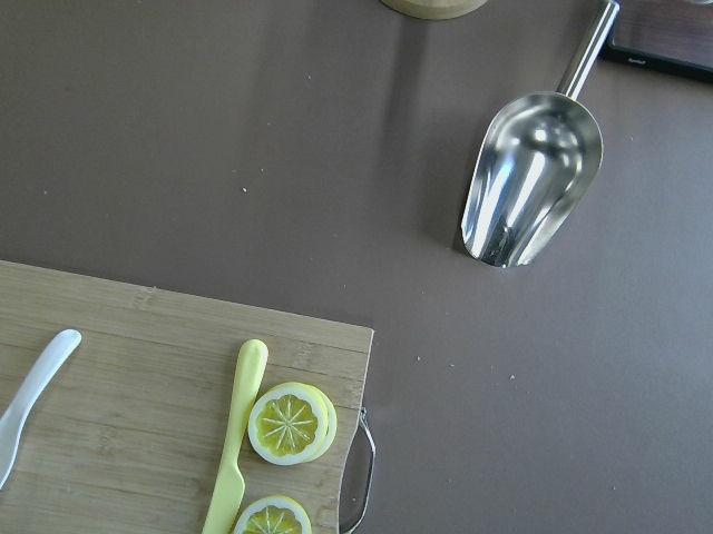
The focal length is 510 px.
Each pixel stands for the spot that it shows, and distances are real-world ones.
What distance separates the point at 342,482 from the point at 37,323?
27.0 centimetres

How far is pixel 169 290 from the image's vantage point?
0.43 metres

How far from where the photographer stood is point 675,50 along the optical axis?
1.580 feet

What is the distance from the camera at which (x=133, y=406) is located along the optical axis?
39.6 centimetres

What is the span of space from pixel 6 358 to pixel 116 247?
117mm

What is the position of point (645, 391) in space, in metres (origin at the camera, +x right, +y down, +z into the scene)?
(0.246, 0.108, 0.440)

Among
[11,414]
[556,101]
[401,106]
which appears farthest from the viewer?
[401,106]

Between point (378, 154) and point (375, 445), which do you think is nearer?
point (375, 445)

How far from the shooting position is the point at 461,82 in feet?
1.55

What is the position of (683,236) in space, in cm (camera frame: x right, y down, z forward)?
(29.4, -2.6, 46.4)

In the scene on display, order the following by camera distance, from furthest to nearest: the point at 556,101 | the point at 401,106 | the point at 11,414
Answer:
1. the point at 401,106
2. the point at 556,101
3. the point at 11,414

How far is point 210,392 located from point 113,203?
0.18m

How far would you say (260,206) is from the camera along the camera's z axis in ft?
1.46

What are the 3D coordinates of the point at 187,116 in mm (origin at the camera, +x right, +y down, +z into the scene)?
(-150, -131, 453)

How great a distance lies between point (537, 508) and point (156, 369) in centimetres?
32.5

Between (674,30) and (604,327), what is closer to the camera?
(604,327)

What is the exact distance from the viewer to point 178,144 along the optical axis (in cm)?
44.9

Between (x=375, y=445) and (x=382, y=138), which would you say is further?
(x=382, y=138)

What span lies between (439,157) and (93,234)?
30.5cm

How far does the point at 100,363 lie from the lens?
1.311ft

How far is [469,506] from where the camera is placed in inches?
16.36

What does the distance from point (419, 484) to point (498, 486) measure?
0.213 ft

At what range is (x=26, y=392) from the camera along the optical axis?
37.8cm
